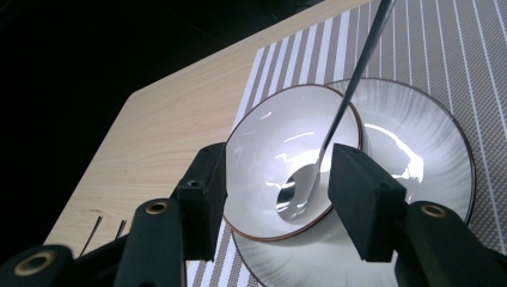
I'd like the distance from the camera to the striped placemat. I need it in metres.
0.217
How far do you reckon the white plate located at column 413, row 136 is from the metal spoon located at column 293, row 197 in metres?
0.098
